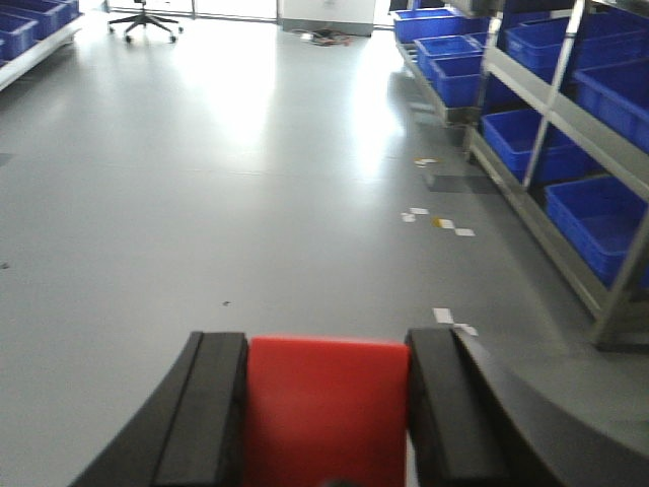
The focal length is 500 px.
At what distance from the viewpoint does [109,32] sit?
4256 mm

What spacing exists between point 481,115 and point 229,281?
5.009 ft

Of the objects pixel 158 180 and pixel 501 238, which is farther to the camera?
pixel 158 180

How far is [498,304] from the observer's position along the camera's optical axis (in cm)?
167.3

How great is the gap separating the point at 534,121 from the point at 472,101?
1.306 feet

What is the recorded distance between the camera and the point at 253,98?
319.1 centimetres

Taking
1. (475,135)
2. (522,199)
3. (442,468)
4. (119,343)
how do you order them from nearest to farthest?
(442,468)
(119,343)
(522,199)
(475,135)

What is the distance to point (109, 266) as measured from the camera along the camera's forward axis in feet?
5.57

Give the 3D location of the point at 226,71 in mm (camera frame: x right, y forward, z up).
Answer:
(-708, 3638, 1121)

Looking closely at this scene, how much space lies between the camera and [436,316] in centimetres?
160.6

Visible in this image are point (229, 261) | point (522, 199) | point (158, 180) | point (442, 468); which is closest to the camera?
point (442, 468)

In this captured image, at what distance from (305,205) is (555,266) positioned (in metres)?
1.00

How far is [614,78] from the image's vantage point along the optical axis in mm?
1604

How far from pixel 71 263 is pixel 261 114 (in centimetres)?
158.7

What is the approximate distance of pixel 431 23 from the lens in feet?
12.38

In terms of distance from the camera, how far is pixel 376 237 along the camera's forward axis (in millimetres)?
1957

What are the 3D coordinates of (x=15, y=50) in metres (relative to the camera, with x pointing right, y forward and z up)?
(-1.673, 2.732, 0.955)

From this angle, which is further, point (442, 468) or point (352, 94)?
point (352, 94)

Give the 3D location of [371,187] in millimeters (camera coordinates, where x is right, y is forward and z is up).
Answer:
(219, 2313, 181)

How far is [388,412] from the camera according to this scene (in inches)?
3.94

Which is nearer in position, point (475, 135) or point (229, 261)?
point (229, 261)

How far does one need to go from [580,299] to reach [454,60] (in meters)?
1.58

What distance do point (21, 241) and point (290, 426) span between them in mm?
1981
